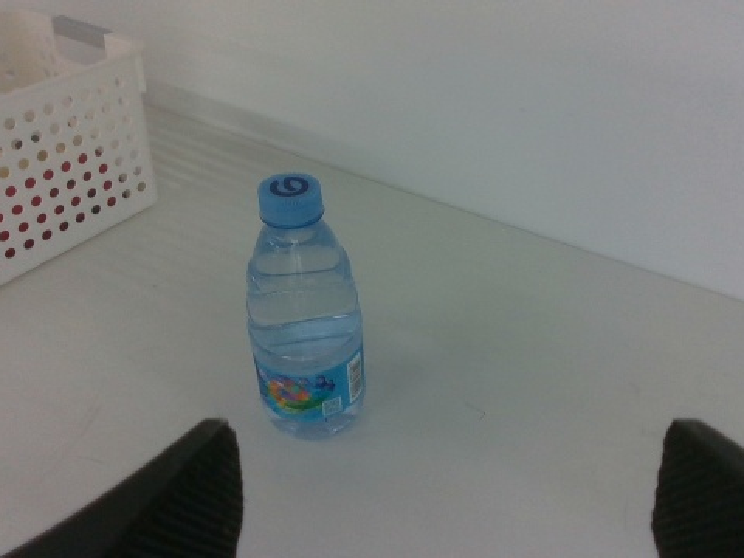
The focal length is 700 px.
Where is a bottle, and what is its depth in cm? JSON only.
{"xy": [303, 304], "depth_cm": 36.6}
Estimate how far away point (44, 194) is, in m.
0.541
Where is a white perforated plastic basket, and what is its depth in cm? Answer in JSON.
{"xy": [34, 152], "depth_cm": 51.9}
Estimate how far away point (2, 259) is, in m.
0.533
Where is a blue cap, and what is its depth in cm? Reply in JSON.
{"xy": [289, 194], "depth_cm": 34.2}
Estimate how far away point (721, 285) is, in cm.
55.9
